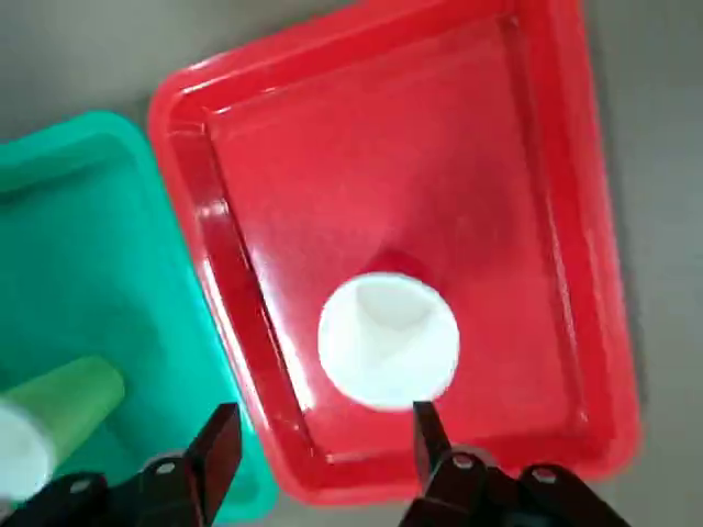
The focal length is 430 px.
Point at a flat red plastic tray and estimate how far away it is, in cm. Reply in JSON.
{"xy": [386, 143], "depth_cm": 28.8}
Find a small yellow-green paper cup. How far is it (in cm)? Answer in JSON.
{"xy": [81, 406], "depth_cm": 31.9}
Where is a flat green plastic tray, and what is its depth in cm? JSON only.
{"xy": [67, 276], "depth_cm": 35.7}
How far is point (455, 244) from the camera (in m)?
0.299
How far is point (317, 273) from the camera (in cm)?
32.1
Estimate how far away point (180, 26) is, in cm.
29.0
